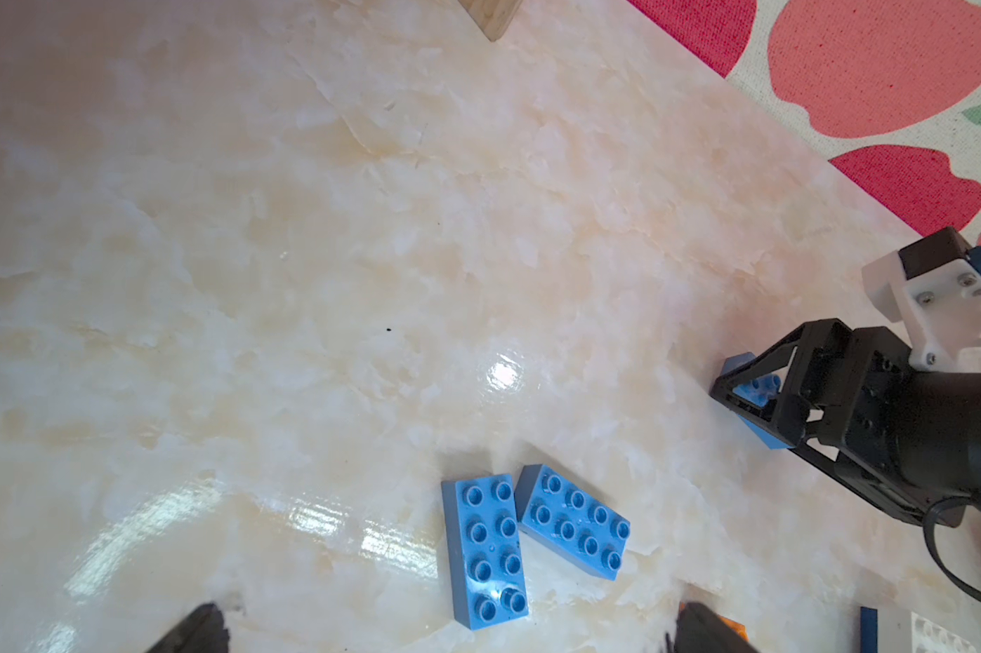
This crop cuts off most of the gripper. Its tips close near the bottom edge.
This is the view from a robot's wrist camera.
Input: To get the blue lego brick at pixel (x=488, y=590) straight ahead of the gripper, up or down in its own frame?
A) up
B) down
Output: B) down
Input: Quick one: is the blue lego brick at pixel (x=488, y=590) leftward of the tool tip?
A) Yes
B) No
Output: B) No
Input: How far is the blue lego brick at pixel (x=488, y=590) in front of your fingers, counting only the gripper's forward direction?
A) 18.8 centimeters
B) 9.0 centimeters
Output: B) 9.0 centimeters
